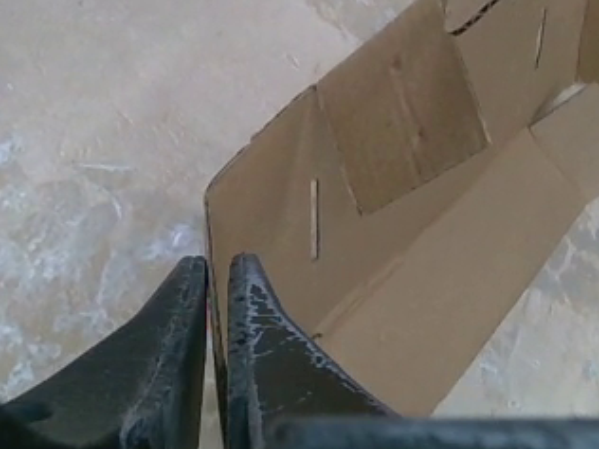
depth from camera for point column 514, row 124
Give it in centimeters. 34.3
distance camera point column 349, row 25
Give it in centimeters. 34.7
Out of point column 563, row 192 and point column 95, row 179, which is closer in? point column 95, row 179
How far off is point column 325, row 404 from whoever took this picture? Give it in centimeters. 8.1
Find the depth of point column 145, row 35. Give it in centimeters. 29.6
